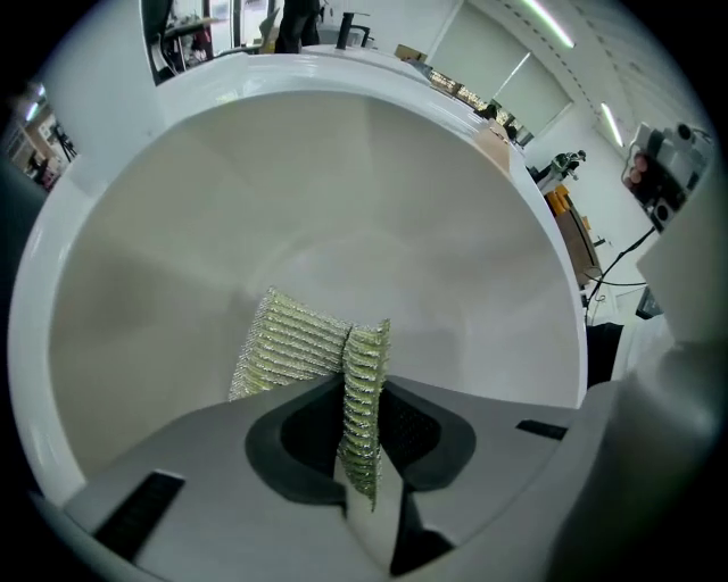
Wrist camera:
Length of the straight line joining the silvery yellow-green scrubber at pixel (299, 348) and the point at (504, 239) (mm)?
203 mm

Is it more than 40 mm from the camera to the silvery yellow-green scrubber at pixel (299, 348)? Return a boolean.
true

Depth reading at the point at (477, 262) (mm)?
150 mm

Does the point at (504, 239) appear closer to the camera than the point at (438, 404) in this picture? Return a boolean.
false

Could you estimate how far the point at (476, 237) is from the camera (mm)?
147 mm

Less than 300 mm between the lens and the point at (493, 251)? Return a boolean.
true

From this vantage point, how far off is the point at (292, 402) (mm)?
67 mm

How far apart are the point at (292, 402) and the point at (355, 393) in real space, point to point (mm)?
35 mm

